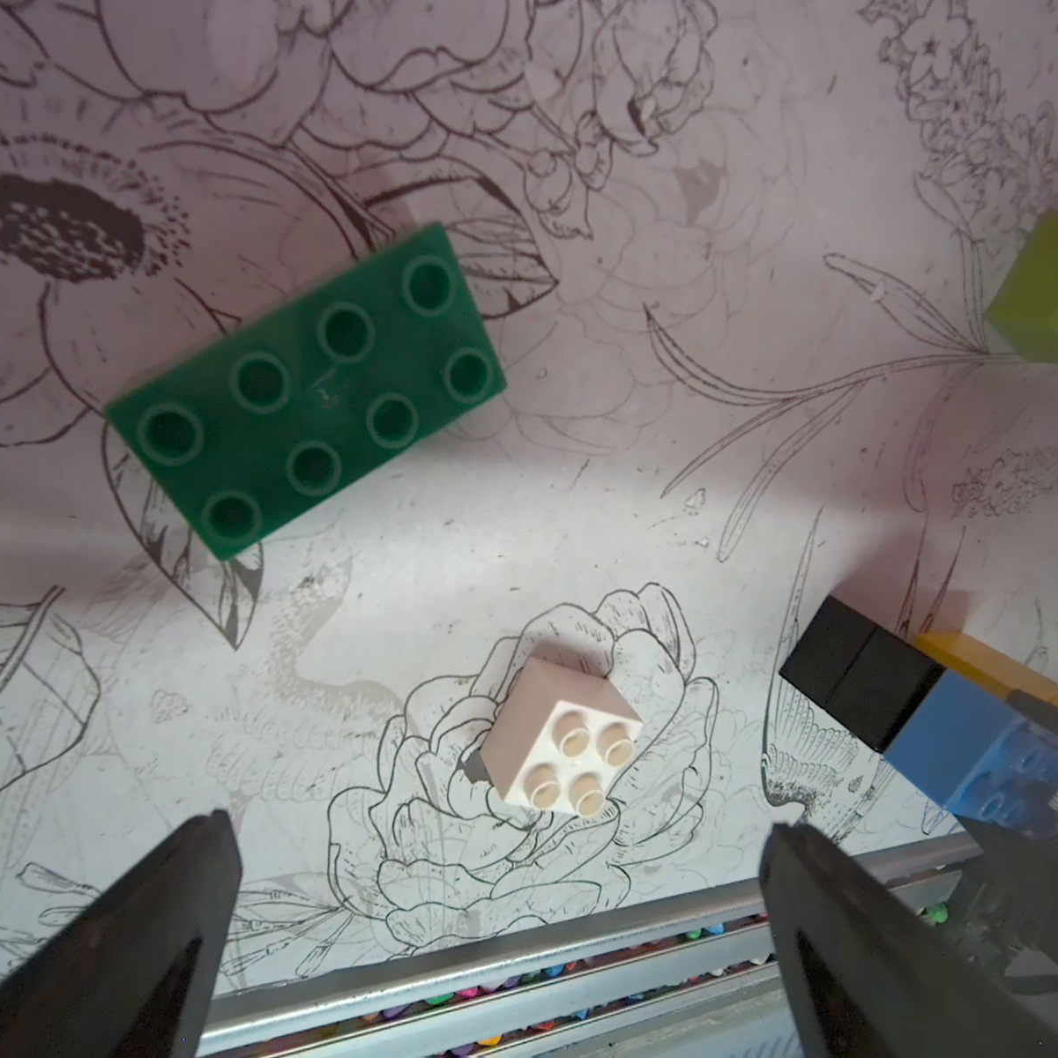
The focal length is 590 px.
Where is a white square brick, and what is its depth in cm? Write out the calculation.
Position in the image: (559, 747)
Edge pixels: (497, 714), (620, 770)
Size in the image = sqrt((620 - 497)**2 + (770 - 714)**2) = 135 px
Physical size ~ 3.8 cm
Distance = focal length * physical size / size in the image = 590 * 3.8 / 135 = 16.6 cm
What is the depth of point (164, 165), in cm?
10.1
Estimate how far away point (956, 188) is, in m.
0.16
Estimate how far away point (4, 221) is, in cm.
9.7
